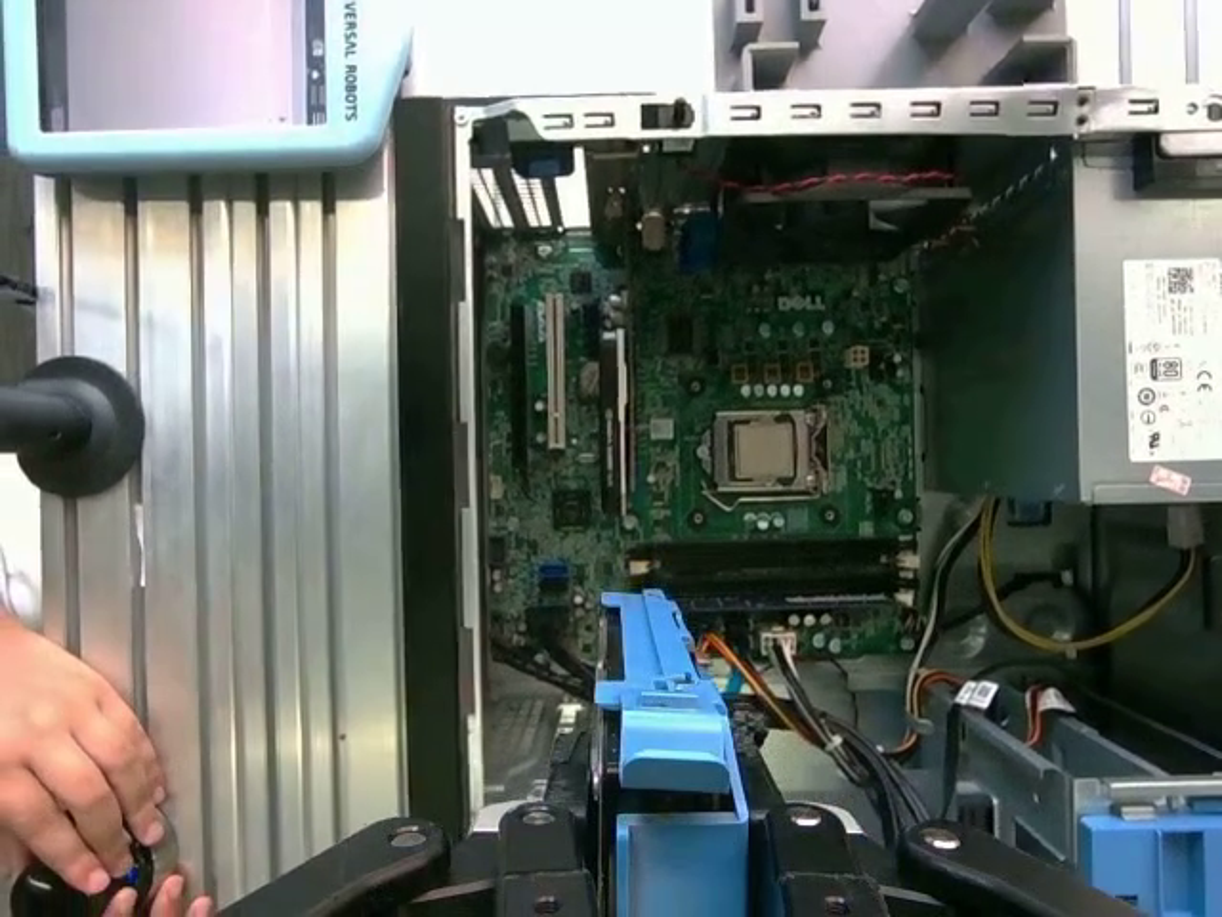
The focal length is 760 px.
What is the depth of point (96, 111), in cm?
42.1
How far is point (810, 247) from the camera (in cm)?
35.1
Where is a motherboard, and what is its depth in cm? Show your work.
Pixel: (701, 430)
Endpoints: (486, 443), (914, 446)
Span in pixels = sqrt((914 - 486)^2 + (446 - 443)^2) = 428 px
Physical span ≈ 24.3 cm
Distance = focal length * physical span / span in pixels = 760 * 24.3 / 428 = 43.1 cm
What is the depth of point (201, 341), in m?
0.45
